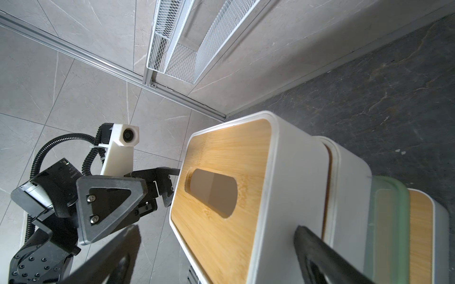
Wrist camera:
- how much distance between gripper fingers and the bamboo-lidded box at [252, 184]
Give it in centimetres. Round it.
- The fingertips are 3 centimetres from the bamboo-lidded box at [252, 184].
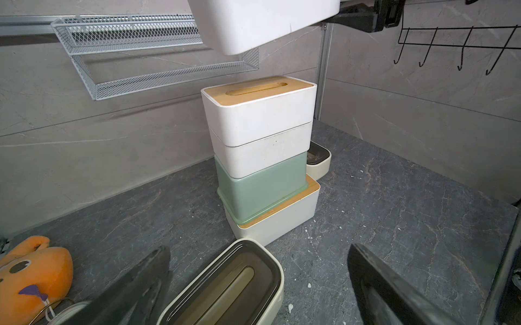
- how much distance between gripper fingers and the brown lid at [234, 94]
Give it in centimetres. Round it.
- The fingertips are 24 centimetres from the brown lid at [234, 94].
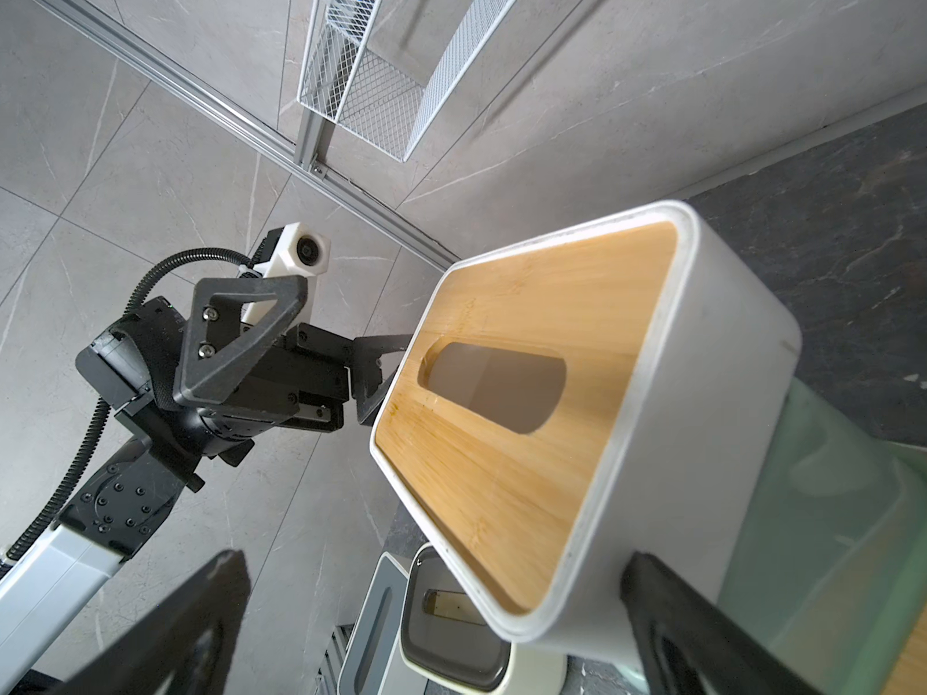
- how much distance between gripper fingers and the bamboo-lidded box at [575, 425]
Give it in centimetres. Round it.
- The fingertips are 5 centimetres from the bamboo-lidded box at [575, 425].
